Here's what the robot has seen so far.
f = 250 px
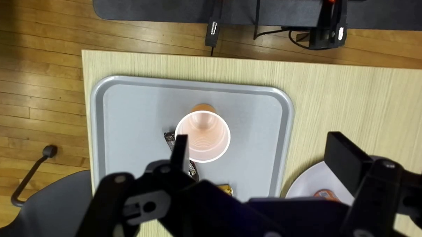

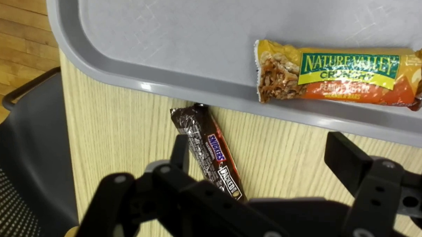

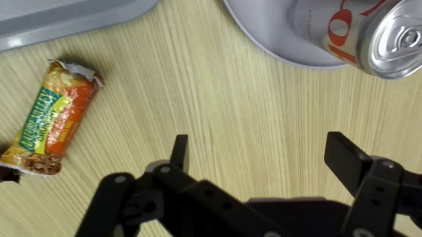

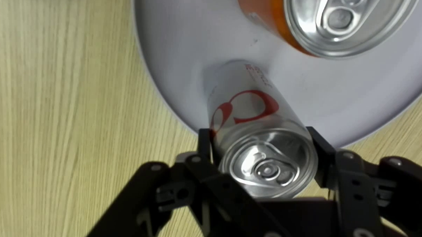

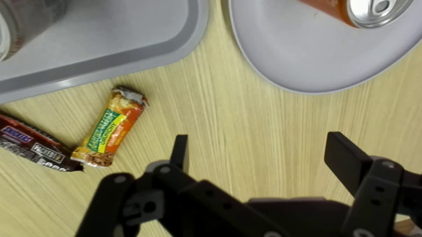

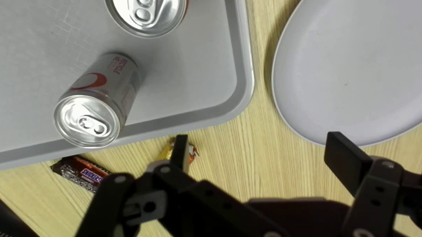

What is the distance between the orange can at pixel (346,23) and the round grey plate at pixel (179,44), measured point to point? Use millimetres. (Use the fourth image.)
About 128 mm, straight-line.
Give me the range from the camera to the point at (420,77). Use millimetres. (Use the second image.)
Somewhere near 182 mm.
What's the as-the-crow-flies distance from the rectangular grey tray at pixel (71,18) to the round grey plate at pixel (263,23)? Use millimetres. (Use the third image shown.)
Roughly 162 mm in a straight line.
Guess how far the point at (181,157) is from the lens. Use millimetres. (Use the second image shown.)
127 mm from the camera.
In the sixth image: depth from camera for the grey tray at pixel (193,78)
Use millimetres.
Approximately 313 mm.
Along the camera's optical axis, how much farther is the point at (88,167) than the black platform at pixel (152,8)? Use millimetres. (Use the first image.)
Looks like 901 mm.
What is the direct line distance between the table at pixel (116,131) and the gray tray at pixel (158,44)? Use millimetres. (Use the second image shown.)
Approximately 110 mm.
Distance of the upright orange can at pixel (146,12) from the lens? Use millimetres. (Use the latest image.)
The camera is 176 mm from the upright orange can at pixel (146,12).
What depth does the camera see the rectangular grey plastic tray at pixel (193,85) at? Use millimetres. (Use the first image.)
Roughly 507 mm from the viewpoint.
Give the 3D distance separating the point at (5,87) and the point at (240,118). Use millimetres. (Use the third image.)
They're about 229 mm apart.
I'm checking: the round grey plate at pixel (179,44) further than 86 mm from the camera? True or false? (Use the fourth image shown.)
true
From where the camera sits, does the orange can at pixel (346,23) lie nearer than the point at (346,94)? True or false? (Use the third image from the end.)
true
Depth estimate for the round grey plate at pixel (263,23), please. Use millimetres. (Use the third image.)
Close to 236 mm.
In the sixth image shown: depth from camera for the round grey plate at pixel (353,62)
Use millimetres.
Approximately 316 mm.
